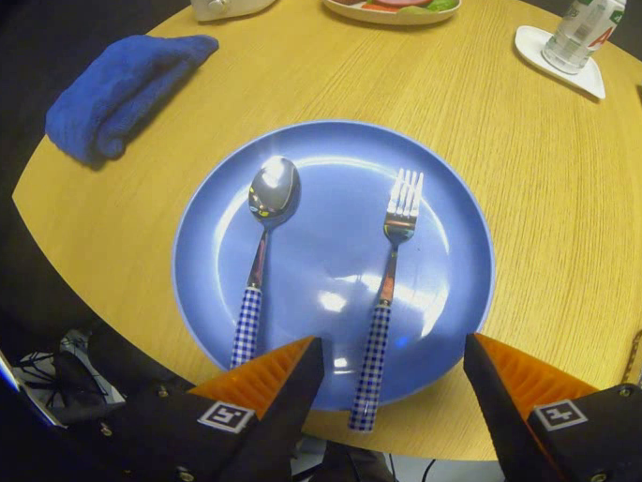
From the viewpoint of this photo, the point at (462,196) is 19 cm away.
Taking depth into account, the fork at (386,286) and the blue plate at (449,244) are 5 cm apart.
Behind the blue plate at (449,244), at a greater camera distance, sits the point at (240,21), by 13 cm.
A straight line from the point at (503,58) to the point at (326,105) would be 23 cm long.
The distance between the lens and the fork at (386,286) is 19 cm.
